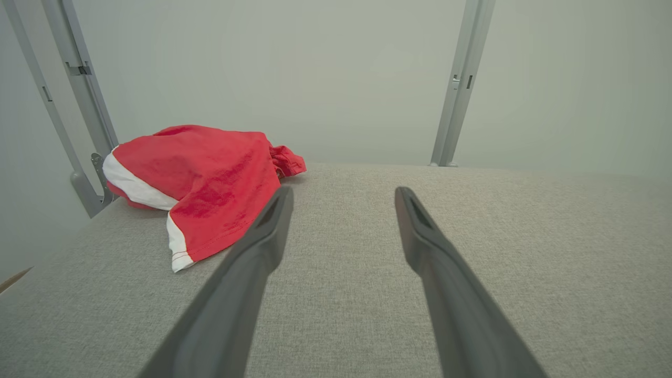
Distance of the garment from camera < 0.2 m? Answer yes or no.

No.

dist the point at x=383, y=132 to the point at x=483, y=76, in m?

0.305

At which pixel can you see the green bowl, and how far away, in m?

Not in view.

